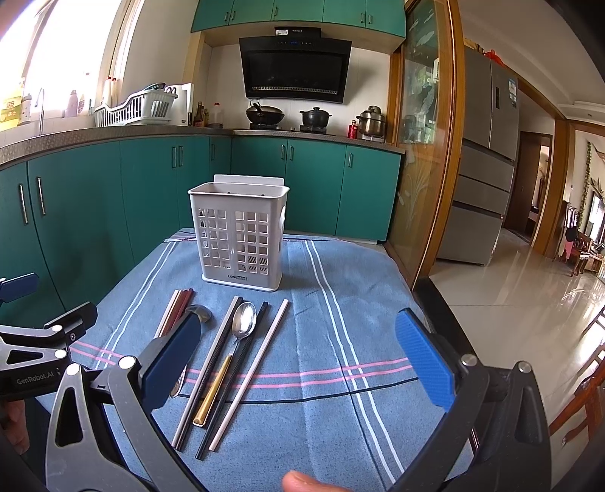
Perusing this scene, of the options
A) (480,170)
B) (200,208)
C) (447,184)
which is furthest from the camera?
(480,170)

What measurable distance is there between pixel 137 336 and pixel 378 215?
1.720 metres

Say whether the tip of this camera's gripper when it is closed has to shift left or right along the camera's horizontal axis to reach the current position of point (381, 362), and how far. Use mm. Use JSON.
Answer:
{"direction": "right", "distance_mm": 101}

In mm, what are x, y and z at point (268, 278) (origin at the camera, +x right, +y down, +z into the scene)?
(-52, 52, 368)

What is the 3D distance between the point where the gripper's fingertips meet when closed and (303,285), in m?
0.270

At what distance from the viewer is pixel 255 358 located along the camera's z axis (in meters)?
0.249

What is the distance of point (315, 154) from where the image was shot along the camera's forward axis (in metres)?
1.553

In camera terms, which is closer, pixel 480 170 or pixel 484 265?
pixel 480 170

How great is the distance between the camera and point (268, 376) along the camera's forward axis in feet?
0.757

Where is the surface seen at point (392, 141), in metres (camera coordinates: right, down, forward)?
(0.805, -0.913, 1.790)

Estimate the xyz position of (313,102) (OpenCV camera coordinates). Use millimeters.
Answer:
(112, -1282, 1800)

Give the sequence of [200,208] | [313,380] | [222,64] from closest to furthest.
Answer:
[313,380] → [200,208] → [222,64]

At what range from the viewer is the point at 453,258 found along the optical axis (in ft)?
5.298

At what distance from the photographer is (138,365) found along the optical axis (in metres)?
0.059

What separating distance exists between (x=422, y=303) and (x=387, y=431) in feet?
3.767

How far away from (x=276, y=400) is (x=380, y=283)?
0.287m

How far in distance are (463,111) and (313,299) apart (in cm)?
125.0

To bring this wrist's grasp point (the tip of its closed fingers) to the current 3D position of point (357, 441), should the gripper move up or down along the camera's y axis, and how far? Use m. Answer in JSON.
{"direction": "down", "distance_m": 0.152}

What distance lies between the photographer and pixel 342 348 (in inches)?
10.91

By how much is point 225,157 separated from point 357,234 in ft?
3.755

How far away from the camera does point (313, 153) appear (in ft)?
5.098

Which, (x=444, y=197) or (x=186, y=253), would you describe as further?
(x=444, y=197)

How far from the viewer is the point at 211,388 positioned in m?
0.198

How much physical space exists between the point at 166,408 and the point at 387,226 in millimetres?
1809

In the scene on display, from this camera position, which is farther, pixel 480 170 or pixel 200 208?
pixel 480 170

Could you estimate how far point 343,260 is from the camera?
46.7 centimetres

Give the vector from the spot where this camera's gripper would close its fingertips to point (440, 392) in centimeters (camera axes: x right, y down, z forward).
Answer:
(4.9, 1.6, -7.0)
